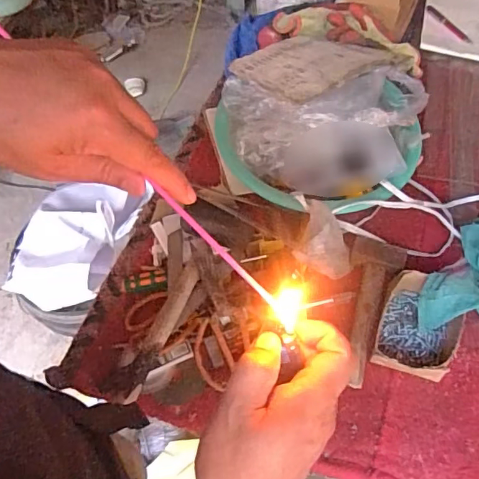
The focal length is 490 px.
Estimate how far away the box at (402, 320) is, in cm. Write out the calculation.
Opposite edges: (426, 273), (396, 370)
True size ≈ 13.8 cm
Size in pixels = √((426 − 396)² + (370 − 273)²) = 102 px
Distance from the camera = focal length × true size ÷ size in pixels = 490 × 13.8 ÷ 102 = 66.3 cm
